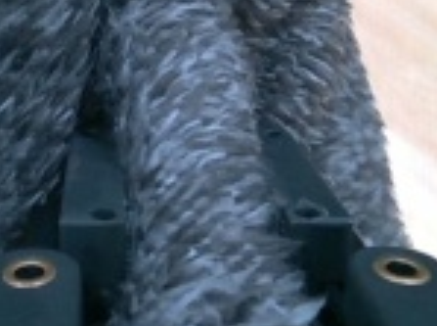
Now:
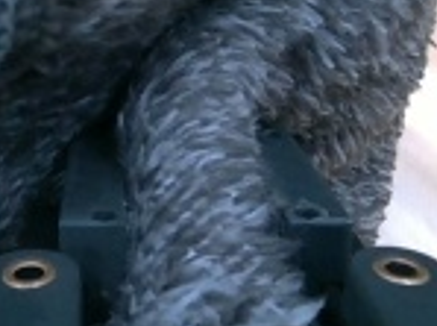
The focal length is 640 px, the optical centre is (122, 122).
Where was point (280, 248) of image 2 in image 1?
on the gripper
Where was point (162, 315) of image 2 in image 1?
moved
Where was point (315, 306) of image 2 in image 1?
on the gripper
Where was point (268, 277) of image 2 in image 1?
moved
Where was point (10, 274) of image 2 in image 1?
on the gripper
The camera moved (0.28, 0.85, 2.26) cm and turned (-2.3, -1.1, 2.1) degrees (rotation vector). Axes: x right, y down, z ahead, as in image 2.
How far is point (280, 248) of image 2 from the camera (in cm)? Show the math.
Match in image 1: it moves with the camera, so can't triangulate
Depth ~ 7.6 cm
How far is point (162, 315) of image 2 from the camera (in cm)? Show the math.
Match in image 1: it moved, so can't triangulate
Depth ~ 7.0 cm
